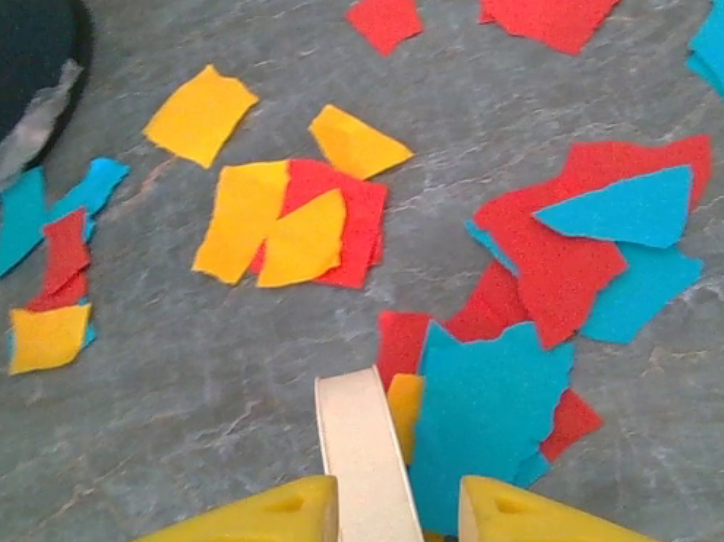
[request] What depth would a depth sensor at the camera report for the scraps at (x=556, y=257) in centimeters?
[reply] 25.0 cm.
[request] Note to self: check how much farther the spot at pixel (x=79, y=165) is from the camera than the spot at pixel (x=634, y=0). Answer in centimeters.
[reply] 10.9 cm.
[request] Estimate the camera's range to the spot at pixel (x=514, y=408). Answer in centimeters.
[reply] 23.4 cm.
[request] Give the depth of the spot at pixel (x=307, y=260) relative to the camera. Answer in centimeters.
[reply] 29.6 cm.
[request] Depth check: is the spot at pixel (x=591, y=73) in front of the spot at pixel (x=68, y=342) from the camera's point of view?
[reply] Yes.
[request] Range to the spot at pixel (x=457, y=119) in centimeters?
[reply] 29.9 cm.
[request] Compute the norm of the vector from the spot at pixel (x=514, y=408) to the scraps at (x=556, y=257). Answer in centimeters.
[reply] 6.9 cm.
